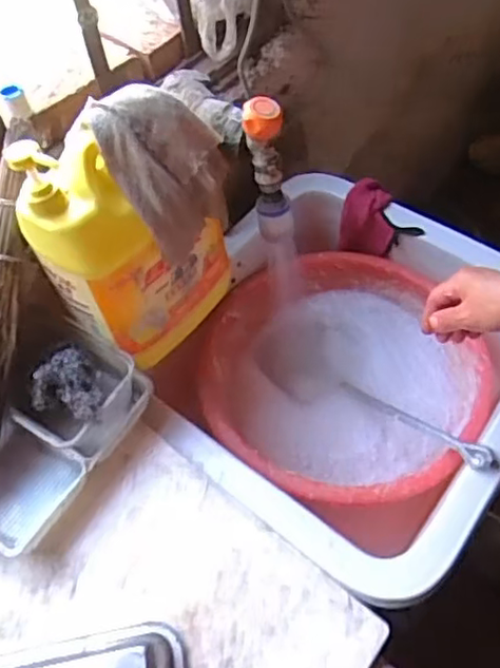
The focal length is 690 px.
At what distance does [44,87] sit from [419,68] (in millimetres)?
806

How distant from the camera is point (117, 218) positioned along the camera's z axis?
2.204ft

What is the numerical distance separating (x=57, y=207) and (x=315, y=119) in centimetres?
57.6

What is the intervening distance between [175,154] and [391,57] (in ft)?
2.393

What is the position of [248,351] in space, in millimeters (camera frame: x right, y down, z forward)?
(0, 20, 958)

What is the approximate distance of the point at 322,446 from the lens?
0.887m

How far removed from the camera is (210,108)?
728 mm

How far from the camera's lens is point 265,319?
98.4 centimetres

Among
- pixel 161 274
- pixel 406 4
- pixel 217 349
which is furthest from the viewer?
pixel 406 4

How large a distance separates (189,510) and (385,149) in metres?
0.922

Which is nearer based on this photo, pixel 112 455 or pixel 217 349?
pixel 112 455

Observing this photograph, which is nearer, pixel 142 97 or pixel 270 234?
pixel 142 97

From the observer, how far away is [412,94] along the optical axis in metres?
1.367

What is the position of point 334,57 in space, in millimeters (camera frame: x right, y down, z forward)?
(130, -427, 1002)

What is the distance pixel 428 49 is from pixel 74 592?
113.4 cm

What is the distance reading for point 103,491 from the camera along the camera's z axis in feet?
2.544

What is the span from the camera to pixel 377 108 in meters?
1.245

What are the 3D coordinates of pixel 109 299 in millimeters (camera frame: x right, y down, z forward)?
(-140, -39, 716)

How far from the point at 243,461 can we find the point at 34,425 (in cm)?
21.9

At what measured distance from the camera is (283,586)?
2.311 feet

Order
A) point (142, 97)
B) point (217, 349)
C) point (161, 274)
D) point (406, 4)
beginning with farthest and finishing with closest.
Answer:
point (406, 4) > point (217, 349) > point (161, 274) > point (142, 97)

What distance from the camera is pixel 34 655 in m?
0.695
